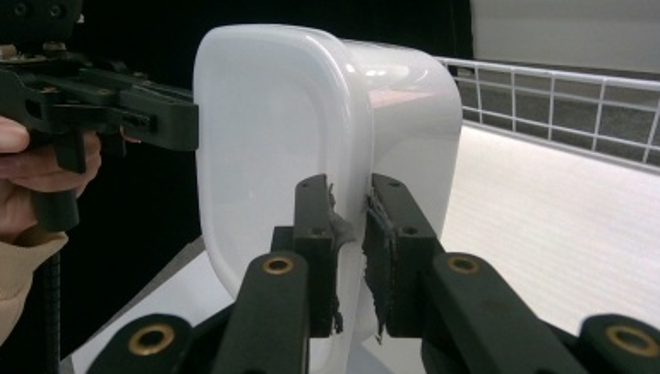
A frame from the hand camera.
How far is the point at (143,309) located from the point at (222,86)? Answer in metres. Round it. Answer in JSON.
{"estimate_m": 0.49}
How far is the point at (71,62) located from the point at (309,247)? Answer in metres. Round it. Answer in JSON.
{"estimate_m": 0.21}
How far is the point at (347,285) located from the point at (396,163)? Answer in metres. Round it. Answer in JSON.
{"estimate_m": 0.05}
Is it the point at (222,86) or the point at (71,62) that's farther from the camera? Answer in JSON.
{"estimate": "point at (71,62)"}
Is the point at (396,163) further back in the scene than the point at (143,309)? Answer in JSON.
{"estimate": false}
Say whether the point at (347,285) is located less than 0.06 m from the camera that shot this. Answer in JSON.
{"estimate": false}
the camera and the point at (309,247) less than 0.04 m apart? Answer in JSON.
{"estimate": false}
Give the depth of the point at (153,354) relative to the camera. Answer in metres. Round it. Answer in JSON.
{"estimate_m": 0.05}
